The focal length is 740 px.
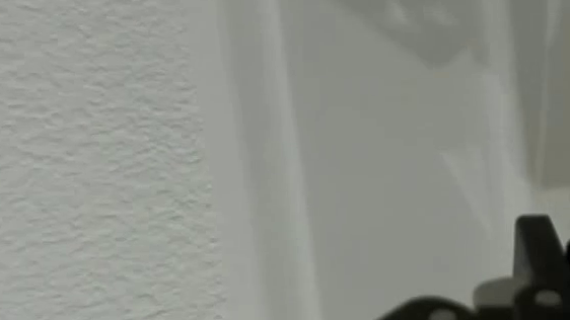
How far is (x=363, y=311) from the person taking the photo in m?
0.193

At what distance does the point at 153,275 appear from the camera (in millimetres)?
321

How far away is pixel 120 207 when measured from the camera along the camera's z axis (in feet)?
1.048

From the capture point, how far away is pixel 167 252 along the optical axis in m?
0.322

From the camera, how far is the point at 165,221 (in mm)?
322

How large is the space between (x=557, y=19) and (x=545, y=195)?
0.050 m

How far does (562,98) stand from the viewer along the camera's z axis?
20.0 cm

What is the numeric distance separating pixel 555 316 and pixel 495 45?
10.1cm

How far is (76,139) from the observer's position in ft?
1.042

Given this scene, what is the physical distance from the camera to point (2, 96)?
31.4 centimetres

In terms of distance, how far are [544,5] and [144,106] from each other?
0.178m

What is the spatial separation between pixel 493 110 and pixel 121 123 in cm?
17.3

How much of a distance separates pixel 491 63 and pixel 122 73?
0.173m

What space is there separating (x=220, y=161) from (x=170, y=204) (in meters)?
0.027

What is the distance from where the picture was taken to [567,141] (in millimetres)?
200

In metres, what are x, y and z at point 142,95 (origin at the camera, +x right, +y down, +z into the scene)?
(-0.056, -0.026, 0.322)

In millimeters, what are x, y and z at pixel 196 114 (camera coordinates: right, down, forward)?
(-36, -19, 324)

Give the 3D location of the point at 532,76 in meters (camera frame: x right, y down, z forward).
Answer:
(0.068, -0.023, 0.198)
